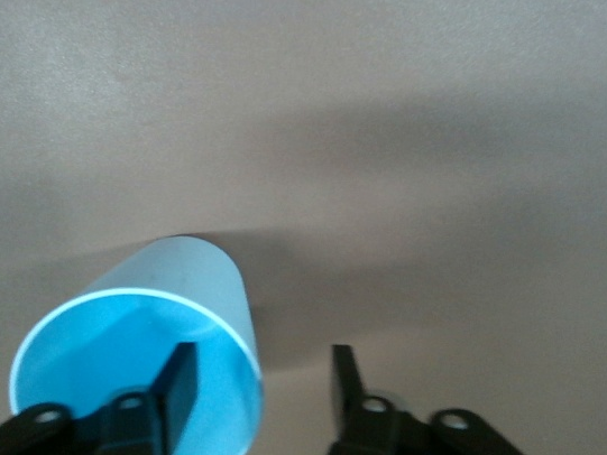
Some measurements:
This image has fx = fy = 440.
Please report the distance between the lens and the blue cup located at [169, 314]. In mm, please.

From the lens, the blue cup located at [169, 314] is about 214 millimeters away.

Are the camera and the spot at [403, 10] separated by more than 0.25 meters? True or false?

false

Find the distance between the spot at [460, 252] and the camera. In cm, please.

The spot at [460, 252] has a depth from the camera of 22.0 centimeters.

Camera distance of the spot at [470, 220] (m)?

The spot at [470, 220] has a depth from the camera of 0.215 meters.

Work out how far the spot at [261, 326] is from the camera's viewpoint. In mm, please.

In camera coordinates, the spot at [261, 326] has a depth of 222 millimeters.

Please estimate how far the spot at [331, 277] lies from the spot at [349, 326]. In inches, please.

A string stretched from the spot at [331, 277] to the spot at [349, 326] would measure 1.2 inches.

